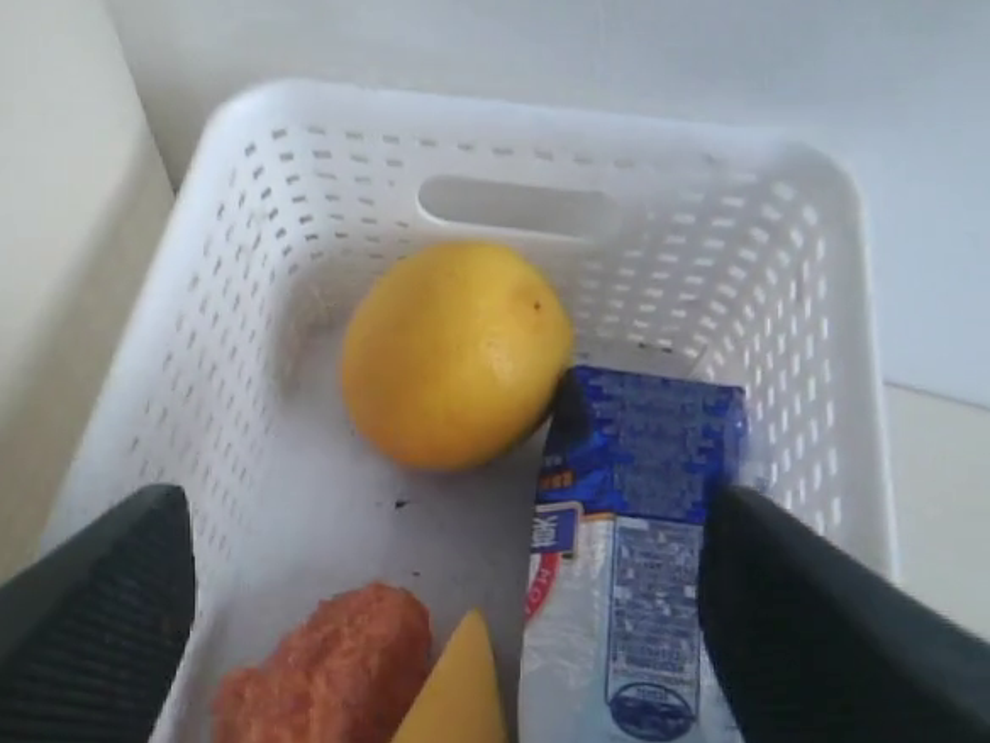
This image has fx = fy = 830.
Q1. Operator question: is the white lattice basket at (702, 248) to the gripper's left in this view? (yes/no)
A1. no

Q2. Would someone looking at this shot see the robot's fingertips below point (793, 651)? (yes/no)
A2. no

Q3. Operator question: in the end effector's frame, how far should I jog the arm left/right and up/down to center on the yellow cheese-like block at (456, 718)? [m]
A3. right 0.002 meters; down 0.072 meters

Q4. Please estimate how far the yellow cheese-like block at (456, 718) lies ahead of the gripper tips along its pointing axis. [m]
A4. 0.039 meters

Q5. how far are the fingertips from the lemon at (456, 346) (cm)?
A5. 8.6 centimeters

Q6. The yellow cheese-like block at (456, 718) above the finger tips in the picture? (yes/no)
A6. no

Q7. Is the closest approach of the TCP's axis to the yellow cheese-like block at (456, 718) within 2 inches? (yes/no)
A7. no

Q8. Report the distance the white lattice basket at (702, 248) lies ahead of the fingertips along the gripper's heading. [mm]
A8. 104 millimeters

